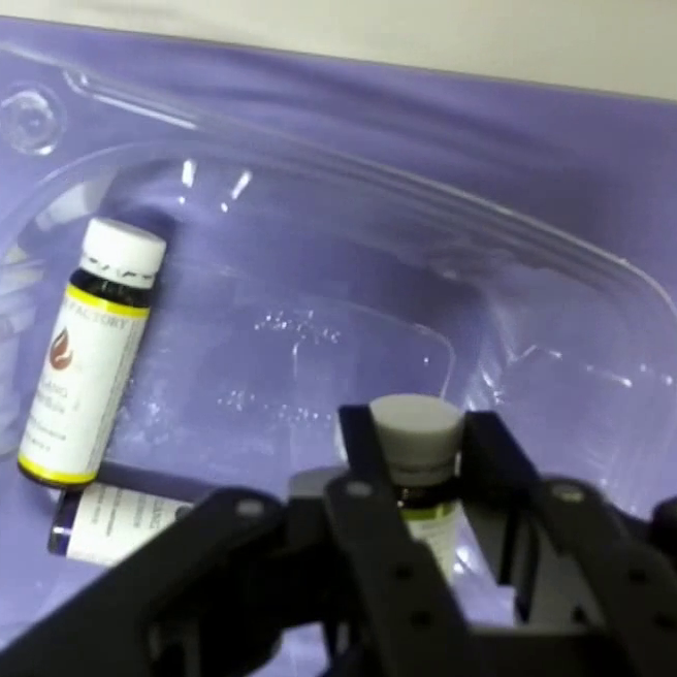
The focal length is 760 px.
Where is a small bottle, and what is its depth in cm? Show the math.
Pixel: (96, 336)
Edge pixels: (48, 486), (131, 226)
Span in the image = √((131 - 48)² + (486 - 226)²) = 273 px
Actual span ≈ 8.1 cm
Distance from the camera = focal length × actual span / span in the image = 760 × 8.1 / 273 = 22.5 cm
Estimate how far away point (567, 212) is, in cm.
23.8
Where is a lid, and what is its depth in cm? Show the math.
Pixel: (123, 249)
Edge pixels: (84, 240), (160, 265)
Span in the image = √((160 - 84)² + (265 - 240)²) = 80 px
Actual span ≈ 2.2 cm
Distance from the camera = focal length × actual span / span in the image = 760 × 2.2 / 80 = 20.9 cm
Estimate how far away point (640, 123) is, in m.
0.233
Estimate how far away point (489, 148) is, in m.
0.230
